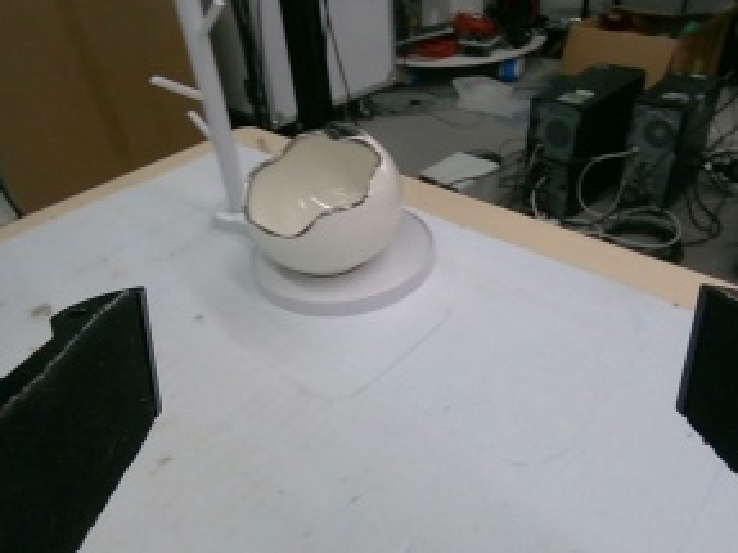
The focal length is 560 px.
[request] i need the depth for the point at (145, 410)
Use inches.
[reply] Roughly 3.3 in
[request] Would you say the point at (397, 189) or the point at (649, 81) is farther from the camera?
[reply] The point at (649, 81)
[request] Which is the far one, the point at (75, 448) or the point at (263, 518)?
[reply] The point at (263, 518)
[request] Where along the depth axis is the point at (433, 456), counting from the camera? Use inches.
[reply] Roughly 13.4 in
[request] How far does the camera sit from the point at (397, 317)? Use inches.
[reply] Roughly 17.7 in
[request] Calculate the distance from the point at (75, 448) to the point at (397, 317). Use inches.
[reply] Roughly 15.2 in
